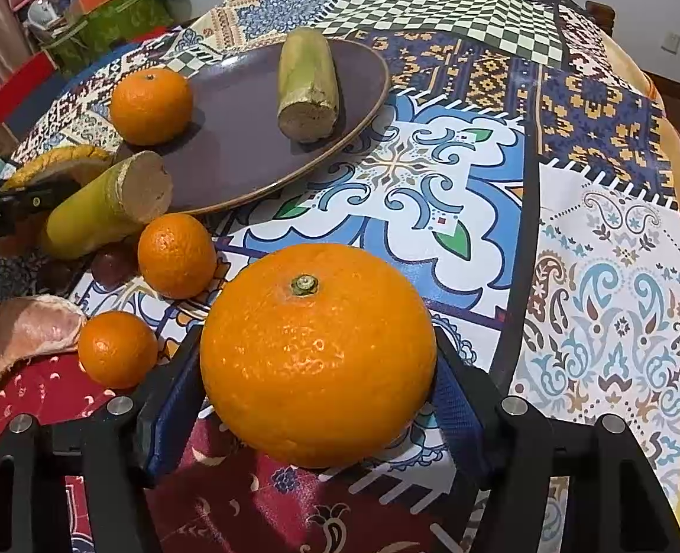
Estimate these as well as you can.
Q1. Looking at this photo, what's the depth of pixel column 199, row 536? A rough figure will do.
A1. Around 0.09 m

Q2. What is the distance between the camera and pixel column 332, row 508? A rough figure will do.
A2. Around 0.10 m

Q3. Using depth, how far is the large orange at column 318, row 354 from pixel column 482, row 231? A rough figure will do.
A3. Around 0.09 m

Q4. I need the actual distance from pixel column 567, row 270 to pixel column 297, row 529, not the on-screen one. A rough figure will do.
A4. Around 0.14 m

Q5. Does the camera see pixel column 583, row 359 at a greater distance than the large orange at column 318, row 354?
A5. Yep

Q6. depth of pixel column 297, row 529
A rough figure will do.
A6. Around 0.09 m

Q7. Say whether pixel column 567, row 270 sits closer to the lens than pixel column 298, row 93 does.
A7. Yep

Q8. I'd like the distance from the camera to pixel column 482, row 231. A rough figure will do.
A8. Around 0.14 m

